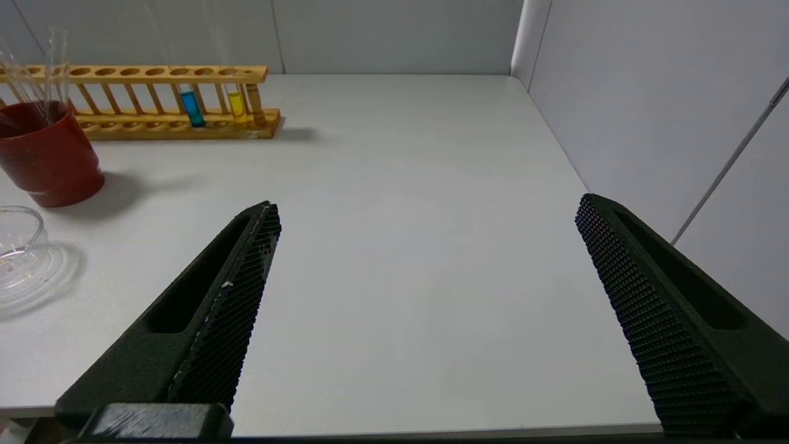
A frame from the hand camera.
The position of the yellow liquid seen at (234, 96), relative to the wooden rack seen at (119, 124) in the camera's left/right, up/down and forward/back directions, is 155 millimeters to the right, 38 millimeters up and 5 millimeters forward.
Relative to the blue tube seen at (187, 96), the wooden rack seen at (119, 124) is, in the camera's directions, 108 millimeters to the left, 28 millimeters down and 28 millimeters forward.
